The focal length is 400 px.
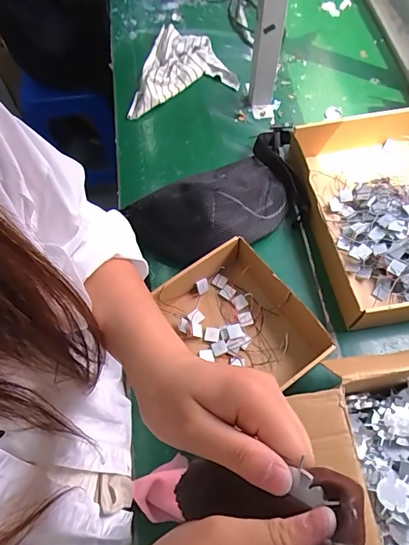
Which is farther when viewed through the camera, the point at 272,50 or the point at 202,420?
the point at 272,50

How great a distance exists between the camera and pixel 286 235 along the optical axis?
687mm

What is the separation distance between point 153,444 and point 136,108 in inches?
24.21

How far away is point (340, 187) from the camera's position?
0.720m

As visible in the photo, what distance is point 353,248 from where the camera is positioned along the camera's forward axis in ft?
2.176

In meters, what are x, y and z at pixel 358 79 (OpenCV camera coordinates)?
(0.351, -0.438, 0.913)

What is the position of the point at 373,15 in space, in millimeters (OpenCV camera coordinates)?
(410, -621, 972)

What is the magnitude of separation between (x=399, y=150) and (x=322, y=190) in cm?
17.2

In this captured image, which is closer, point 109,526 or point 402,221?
point 109,526

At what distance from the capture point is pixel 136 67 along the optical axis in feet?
2.884

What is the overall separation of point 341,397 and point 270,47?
0.601 meters

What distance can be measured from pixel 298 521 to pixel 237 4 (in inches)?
42.68

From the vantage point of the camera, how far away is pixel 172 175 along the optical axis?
0.743m

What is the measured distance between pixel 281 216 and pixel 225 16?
575mm

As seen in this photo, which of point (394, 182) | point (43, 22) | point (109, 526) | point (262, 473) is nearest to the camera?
point (262, 473)

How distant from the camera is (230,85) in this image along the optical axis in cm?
84.3

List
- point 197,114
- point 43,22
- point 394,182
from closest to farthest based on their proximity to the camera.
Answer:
point 394,182 < point 197,114 < point 43,22

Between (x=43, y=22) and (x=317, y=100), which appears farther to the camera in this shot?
(x=43, y=22)

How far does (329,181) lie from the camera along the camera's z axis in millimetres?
733

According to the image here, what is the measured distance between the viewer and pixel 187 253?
0.627 metres

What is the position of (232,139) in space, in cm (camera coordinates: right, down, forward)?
(5.5, -26.1, 78.8)

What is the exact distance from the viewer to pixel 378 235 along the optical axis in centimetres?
64.5

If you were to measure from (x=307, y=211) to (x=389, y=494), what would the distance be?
41.9 cm
